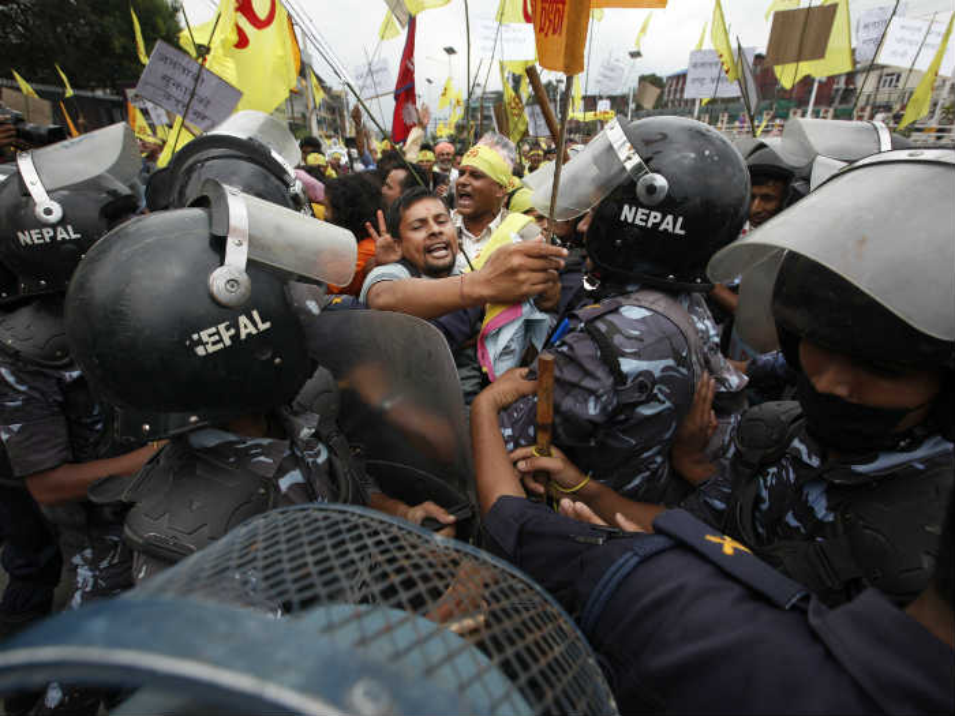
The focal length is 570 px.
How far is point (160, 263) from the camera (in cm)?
65.9
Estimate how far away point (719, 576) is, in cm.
45.8
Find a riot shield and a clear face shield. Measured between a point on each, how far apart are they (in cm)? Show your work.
Riot shield: pixel (394, 396), depth ≈ 90.2 cm
Clear face shield: pixel (272, 243), depth ≈ 71.8 cm
Difference across the image ≈ 24.0 cm
Depth difference = 90.2 − 71.8 = 18.4 cm
Straight-line distance = √(difference across the image² + depth difference²) = √(24.0² + 18.4²) = 30.2 cm
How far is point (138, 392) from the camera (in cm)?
67.6
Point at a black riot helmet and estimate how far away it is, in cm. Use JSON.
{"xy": [202, 304], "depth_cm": 67.1}
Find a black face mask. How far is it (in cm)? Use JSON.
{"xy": [849, 420], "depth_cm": 60.3}
